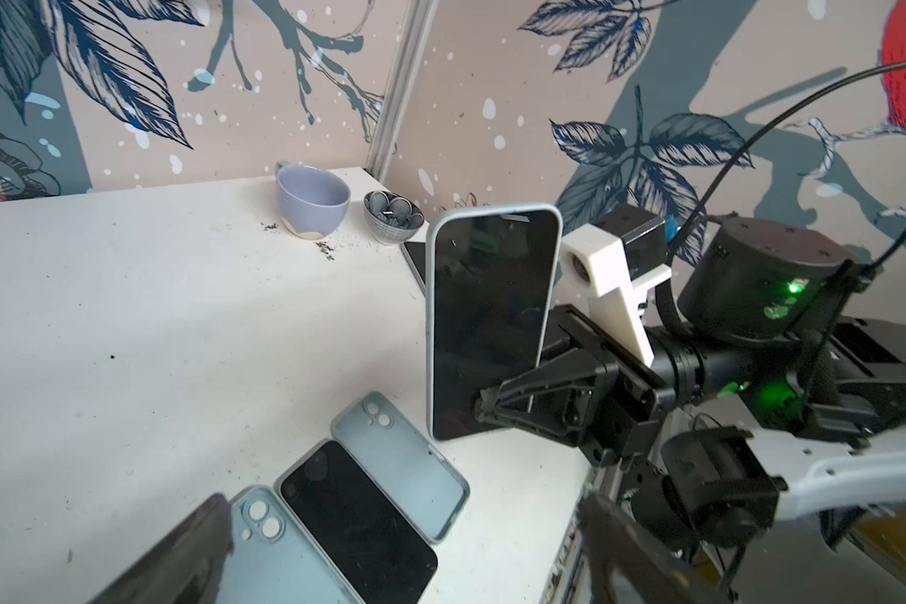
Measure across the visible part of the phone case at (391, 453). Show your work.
Actual size ≈ 15.3 cm
Edges: (348, 408), (454, 518)
Size in the image = √((454 - 348)² + (518 - 408)²) = 153 px
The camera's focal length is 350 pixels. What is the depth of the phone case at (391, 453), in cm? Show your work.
Distance = focal length · actual size / size in the image = 350 · 15.3 / 153 = 35.0 cm
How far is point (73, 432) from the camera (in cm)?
29.5
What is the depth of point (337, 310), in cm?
49.9
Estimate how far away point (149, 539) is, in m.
0.266
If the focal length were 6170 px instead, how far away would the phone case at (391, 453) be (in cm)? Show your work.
Distance = focal length · actual size / size in the image = 6170 · 15.3 / 153 = 617.0 cm
